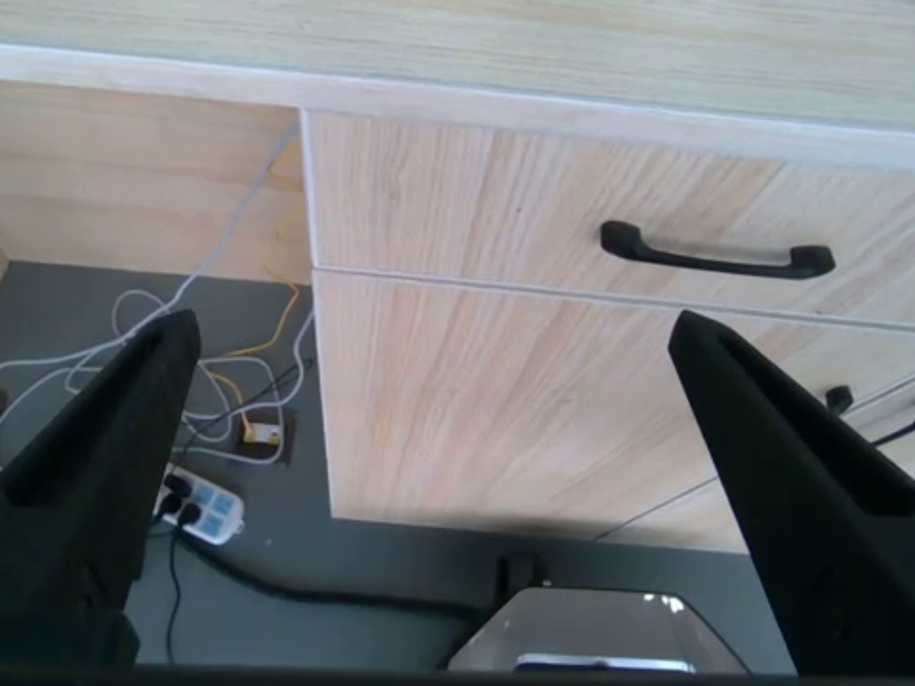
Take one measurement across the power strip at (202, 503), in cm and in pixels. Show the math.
True span: about 8.6 cm
Opposite edges: (187, 534), (212, 483)
Apparent span = sqrt((212 - 187)^2 + (534 - 483)^2) = 57 px
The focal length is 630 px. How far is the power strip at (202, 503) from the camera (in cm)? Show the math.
Depth = focal length * true span / apparent span = 630 * 8.6 / 57 = 95.1 cm
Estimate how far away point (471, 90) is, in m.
0.265
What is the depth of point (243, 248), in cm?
109.3
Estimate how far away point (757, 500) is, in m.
0.101
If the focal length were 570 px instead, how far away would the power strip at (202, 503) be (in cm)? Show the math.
Depth = focal length * true span / apparent span = 570 * 8.6 / 57 = 86.0 cm
